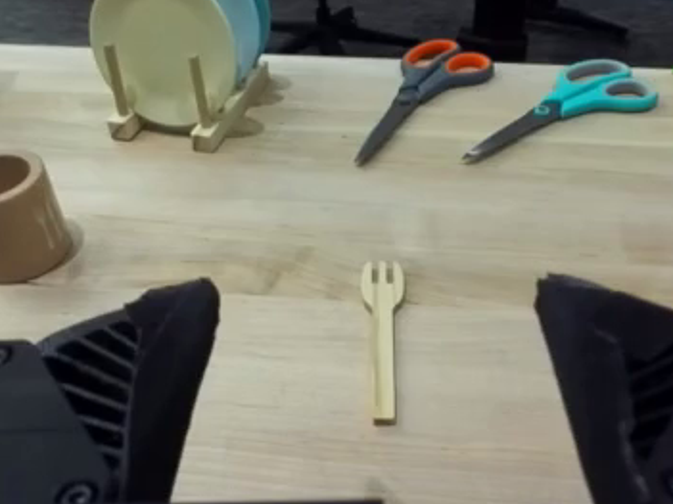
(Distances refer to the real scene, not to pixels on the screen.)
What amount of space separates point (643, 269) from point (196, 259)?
0.272 meters

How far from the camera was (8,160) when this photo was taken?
423 millimetres

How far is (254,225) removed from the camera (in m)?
0.458

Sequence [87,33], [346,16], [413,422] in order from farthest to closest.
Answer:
[87,33] → [346,16] → [413,422]

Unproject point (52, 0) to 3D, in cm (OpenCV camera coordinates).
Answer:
(-118.4, -105.4, 298.4)

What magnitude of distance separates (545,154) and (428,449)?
272mm

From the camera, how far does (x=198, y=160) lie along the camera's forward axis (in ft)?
1.704

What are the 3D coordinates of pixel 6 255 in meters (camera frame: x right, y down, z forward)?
(-0.188, 0.002, 0.411)

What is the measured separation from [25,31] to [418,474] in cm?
289.2

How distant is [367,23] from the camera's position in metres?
2.600

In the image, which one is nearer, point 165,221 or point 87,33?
point 165,221

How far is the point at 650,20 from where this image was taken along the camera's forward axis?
259.2 centimetres

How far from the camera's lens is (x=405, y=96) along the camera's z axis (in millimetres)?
566

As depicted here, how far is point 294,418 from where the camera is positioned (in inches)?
13.55

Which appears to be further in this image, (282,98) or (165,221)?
(282,98)

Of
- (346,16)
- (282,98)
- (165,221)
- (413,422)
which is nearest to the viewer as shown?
(413,422)

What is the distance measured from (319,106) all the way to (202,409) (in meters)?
0.303

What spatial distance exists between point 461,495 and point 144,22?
1.263 ft

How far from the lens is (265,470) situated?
0.324 metres

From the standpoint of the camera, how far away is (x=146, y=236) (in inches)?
17.84

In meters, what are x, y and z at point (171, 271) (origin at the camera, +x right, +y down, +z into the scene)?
(-0.099, 0.011, 0.429)

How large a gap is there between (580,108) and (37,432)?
516 millimetres

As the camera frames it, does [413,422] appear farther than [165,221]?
No
